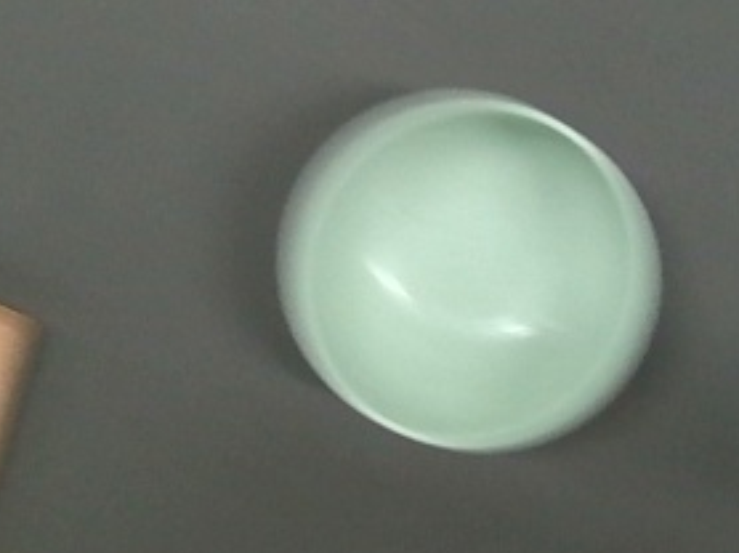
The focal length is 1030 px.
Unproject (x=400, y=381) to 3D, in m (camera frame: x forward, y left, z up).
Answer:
(0.426, -0.013, -0.044)

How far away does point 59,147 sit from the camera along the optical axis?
0.449 metres

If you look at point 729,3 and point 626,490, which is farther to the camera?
point 626,490

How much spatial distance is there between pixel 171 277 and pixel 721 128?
24.2cm

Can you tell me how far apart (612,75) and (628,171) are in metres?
0.040

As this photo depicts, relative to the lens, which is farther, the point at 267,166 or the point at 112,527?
the point at 112,527

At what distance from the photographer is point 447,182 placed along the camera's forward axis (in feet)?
1.399

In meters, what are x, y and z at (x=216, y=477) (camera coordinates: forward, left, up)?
(0.476, 0.070, -0.093)

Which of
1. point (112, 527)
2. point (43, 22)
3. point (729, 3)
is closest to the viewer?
point (729, 3)

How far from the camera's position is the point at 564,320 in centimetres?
42.0

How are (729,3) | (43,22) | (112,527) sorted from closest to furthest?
(729,3) < (43,22) < (112,527)

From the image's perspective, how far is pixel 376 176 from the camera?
0.412m

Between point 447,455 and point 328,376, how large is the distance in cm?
8.9

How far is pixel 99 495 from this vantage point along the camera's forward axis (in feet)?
1.584

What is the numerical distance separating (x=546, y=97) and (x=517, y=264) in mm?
70

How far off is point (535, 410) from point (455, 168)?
0.338ft

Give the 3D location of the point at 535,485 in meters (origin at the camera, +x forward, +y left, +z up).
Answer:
(0.462, -0.076, -0.095)

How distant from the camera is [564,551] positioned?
0.467m

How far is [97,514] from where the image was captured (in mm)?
485

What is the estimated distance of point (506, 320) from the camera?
1.428 feet

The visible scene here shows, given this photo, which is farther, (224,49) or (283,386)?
(283,386)

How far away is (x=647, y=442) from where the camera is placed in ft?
1.483

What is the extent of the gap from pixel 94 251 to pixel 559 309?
202 mm
